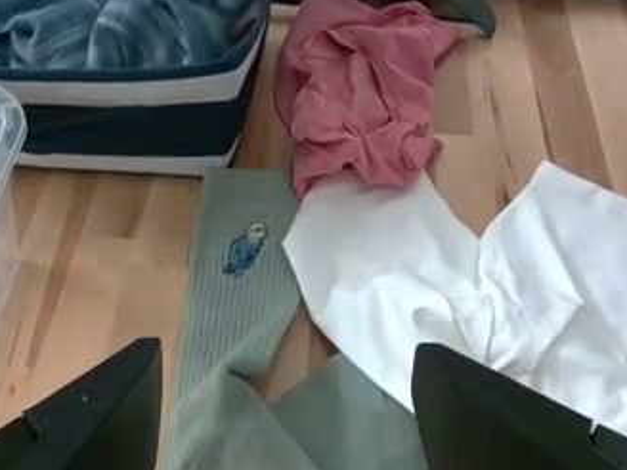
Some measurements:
[request] Identify the one closer to the camera: the point at (455, 268) or the point at (471, 117).
[reply] the point at (455, 268)
[request] Guess how far the point at (96, 106) is from the lens. No need to be exact.
[reply] roughly 0.46 m
[request] Which of the point at (366, 111) and the point at (427, 430) is the camera farther from?
[reply] the point at (366, 111)
[request] distance from camera to the point at (360, 360)? No need to be exact.
[reply] roughly 0.39 m
[request] Checking: how far is the point at (423, 287) from my camera right now? No need to be exact.
[reply] roughly 0.42 m
